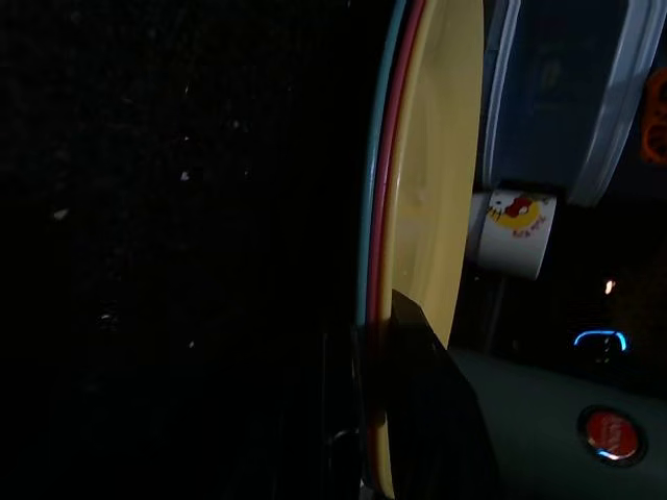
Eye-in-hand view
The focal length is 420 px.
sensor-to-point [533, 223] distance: 0.408m
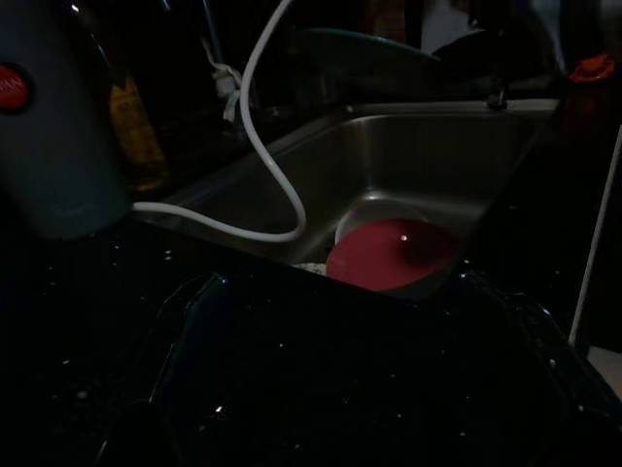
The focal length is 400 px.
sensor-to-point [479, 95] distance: 0.696m
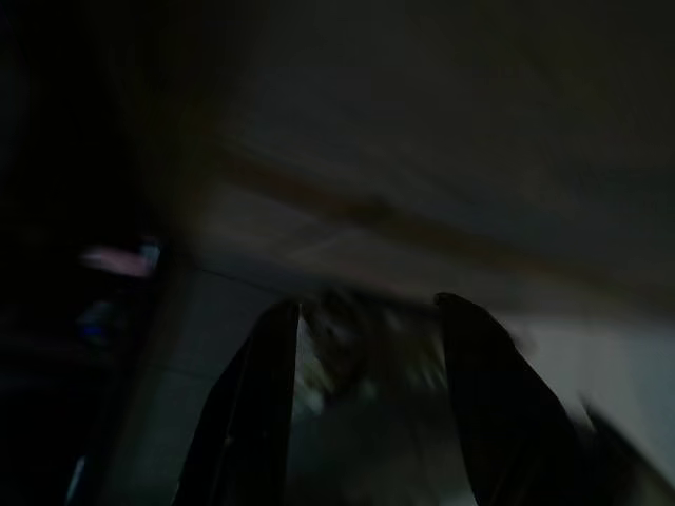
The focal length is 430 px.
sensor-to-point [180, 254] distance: 0.818m
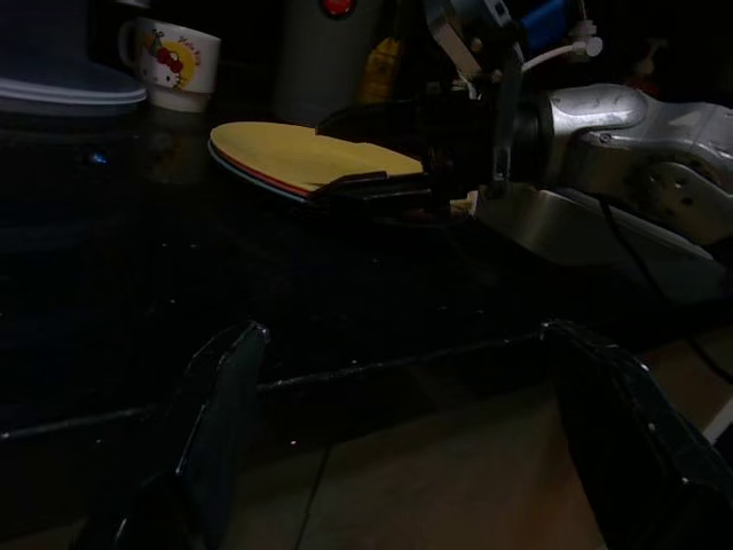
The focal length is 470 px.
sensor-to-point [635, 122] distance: 0.266m
